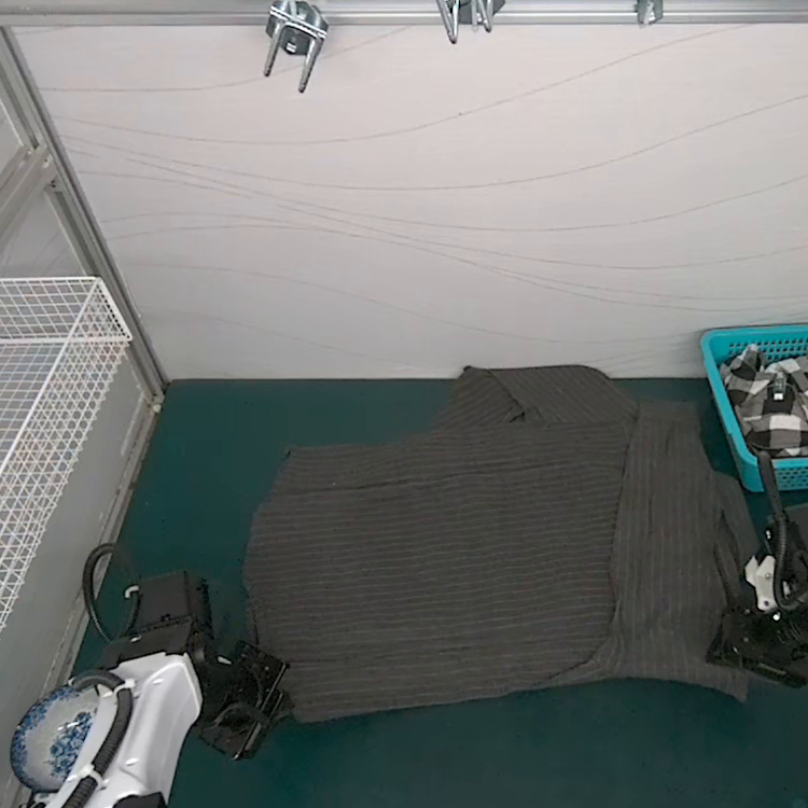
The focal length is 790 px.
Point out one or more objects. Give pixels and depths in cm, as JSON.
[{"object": "teal plastic basket", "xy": [806, 405], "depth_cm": 108.6}, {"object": "black white plaid shirt", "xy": [805, 407], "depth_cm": 108.6}]
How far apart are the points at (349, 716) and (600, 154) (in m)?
0.739
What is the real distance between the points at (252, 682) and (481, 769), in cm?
28.0
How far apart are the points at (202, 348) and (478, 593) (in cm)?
59.8
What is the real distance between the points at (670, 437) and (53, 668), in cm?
87.8
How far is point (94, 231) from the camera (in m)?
1.051
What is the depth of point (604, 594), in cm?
97.7
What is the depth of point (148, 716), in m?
0.529
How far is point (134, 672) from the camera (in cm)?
58.3
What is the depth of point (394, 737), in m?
0.894
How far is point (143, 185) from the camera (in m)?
1.015
